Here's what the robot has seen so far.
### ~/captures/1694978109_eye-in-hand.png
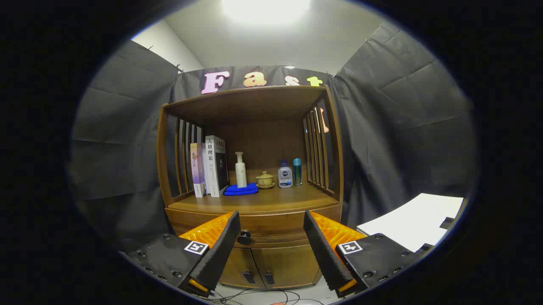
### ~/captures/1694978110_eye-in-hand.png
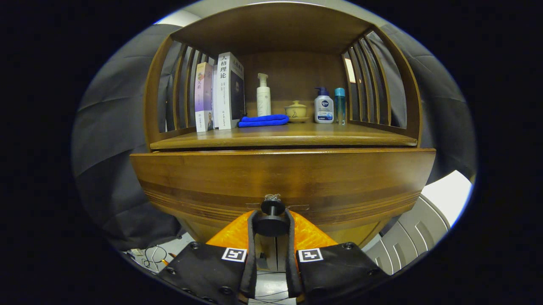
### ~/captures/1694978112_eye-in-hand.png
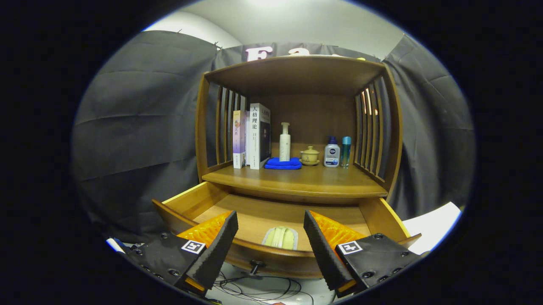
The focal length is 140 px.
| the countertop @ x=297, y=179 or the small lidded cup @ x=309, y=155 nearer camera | the countertop |
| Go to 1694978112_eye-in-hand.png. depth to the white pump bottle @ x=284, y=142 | 54.5 centimeters |
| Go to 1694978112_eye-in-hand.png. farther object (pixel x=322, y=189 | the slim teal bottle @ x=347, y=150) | the slim teal bottle @ x=347, y=150 |
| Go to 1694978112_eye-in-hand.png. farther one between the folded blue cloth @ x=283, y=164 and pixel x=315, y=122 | pixel x=315, y=122 |
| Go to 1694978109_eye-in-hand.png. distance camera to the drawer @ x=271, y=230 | 31.7 centimeters |
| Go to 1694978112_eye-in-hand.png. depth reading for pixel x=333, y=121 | 57.1 centimeters |
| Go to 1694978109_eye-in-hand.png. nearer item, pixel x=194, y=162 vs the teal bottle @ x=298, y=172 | pixel x=194, y=162 |
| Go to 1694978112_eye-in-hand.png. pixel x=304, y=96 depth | 58.5 centimeters |
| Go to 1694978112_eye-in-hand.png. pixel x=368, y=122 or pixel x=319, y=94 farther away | pixel x=319, y=94 |
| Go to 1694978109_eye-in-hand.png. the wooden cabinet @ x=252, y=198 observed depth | 45.3 centimeters |
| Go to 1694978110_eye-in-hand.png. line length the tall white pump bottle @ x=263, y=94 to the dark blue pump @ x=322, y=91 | 18.5 centimeters |
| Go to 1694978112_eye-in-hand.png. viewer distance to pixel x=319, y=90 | 50.4 centimeters |
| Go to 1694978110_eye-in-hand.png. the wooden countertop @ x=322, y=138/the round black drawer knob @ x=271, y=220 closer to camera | the round black drawer knob |
